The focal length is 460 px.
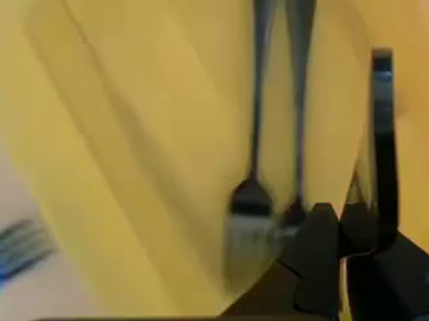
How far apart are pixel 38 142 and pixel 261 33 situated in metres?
0.132

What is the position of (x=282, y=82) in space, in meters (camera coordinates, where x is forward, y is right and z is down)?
(0.254, 0.039, -0.044)

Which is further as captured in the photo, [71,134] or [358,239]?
[71,134]

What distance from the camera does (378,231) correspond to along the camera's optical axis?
74 millimetres

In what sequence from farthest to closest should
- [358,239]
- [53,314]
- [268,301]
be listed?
[53,314], [358,239], [268,301]

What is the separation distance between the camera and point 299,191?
0.846 ft

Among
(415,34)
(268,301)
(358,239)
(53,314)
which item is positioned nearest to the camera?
(268,301)

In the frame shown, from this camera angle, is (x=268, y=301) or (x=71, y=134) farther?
(x=71, y=134)

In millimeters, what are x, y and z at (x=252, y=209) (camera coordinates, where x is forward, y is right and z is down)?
(258, 22, 28)

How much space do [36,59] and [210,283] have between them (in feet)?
0.500

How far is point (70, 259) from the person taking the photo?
27.0 centimetres

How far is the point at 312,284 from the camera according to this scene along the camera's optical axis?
66 mm

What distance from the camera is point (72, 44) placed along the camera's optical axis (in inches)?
10.19

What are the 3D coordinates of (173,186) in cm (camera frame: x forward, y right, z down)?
(26.3, -2.1, 1.4)

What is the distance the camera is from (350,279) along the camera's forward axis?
0.284ft

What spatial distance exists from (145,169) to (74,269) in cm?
6.7

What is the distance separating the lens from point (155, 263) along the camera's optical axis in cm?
26.7

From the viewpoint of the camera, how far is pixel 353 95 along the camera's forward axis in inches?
9.94

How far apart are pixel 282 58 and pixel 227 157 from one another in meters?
0.063

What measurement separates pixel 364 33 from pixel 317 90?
0.043 m

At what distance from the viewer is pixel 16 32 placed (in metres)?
0.260

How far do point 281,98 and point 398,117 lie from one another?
0.070m
